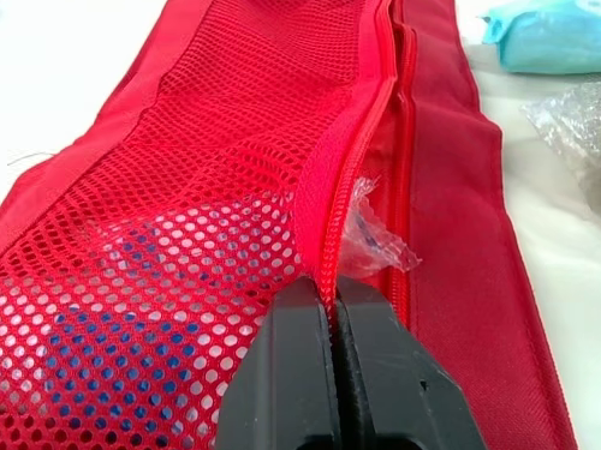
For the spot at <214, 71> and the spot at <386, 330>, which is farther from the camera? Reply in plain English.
Of the spot at <214, 71> and the spot at <386, 330>, the one with the larger depth is the spot at <214, 71>.
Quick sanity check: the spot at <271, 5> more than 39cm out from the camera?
No
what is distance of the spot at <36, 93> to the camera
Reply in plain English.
The camera's distance to the spot at <36, 93> comes out to 24.6cm.
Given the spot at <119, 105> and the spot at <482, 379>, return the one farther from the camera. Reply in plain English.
Given the spot at <119, 105> and the spot at <482, 379>, the farther one from the lens is the spot at <119, 105>.
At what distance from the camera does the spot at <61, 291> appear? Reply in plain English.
Seen from the camera, the spot at <61, 291> lies at a depth of 11.7cm.
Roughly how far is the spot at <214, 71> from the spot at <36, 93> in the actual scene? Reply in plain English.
Measured in 3D, the distance from the spot at <214, 71> to the spot at <36, 93> is 10.6cm.
